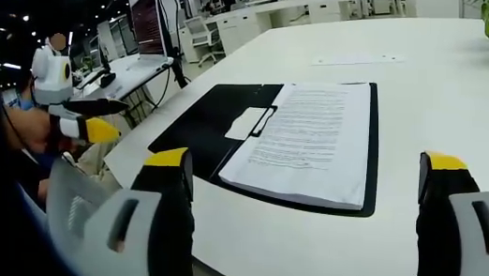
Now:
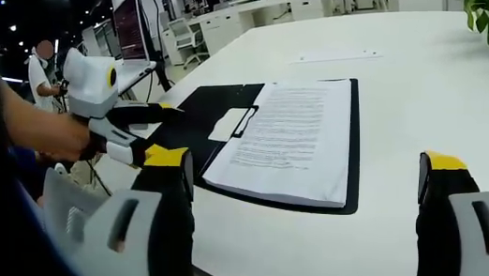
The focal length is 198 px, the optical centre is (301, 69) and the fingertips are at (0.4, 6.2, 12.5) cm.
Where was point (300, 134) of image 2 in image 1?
[319, 136]
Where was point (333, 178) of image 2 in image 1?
[352, 181]
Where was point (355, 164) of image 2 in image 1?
[373, 167]
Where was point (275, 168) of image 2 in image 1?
[294, 168]
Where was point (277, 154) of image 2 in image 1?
[296, 154]
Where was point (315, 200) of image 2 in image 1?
[333, 201]
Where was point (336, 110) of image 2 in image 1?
[356, 113]
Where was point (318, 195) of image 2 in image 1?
[337, 197]
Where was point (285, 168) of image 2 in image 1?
[303, 169]
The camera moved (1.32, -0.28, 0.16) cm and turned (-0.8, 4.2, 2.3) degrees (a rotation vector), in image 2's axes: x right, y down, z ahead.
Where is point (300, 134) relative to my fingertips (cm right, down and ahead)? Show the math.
Match in image 1: (319, 136)
Lens distortion: small
With the camera's turn undone = (319, 136) rotated by (0.8, -4.2, -2.3) degrees = (307, 132)
Shift in x = 307 - 300 = 7 px, too small to triangulate
Depth ≈ 31.5 cm
Right of the camera ≈ -0.3 cm
Down from the camera ≈ 10.7 cm
From the fingertips = (right, down, depth) - fingertips = (-0.3, 10.7, 31.5) - (0.4, 6.2, 12.5) = (-0.7, 4.5, 19.0) cm
If I closed now, would that point be between the fingertips? no
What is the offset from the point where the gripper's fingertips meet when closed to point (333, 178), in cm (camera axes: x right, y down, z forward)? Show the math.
Match in image 1: (352, 181)
Lens distortion: too large to triangulate
Depth ≈ 22.6 cm
Right of the camera ≈ 4.1 cm
Down from the camera ≈ 14.1 cm
From the fingertips = (right, down, depth) - fingertips = (4.1, 14.1, 22.6) - (0.4, 6.2, 12.5) = (3.7, 7.9, 10.1) cm
If I closed now, would that point be between the fingertips? no
